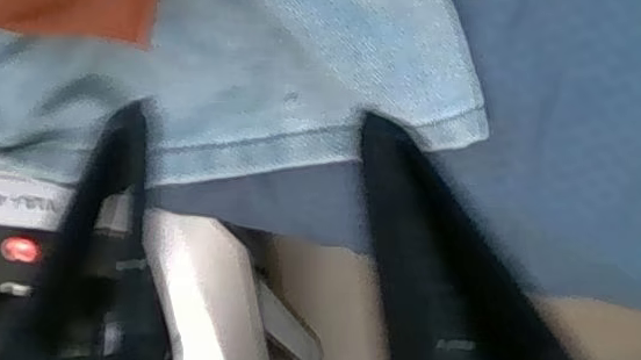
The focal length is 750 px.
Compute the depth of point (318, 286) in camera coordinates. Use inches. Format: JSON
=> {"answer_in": 40.8}
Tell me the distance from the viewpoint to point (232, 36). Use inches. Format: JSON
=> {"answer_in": 12.4}
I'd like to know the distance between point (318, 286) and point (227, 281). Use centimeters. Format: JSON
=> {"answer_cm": 31.9}
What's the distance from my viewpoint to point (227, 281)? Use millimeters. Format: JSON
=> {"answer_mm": 732}
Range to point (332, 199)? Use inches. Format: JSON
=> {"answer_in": 14.3}
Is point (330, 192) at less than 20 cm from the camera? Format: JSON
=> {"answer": false}
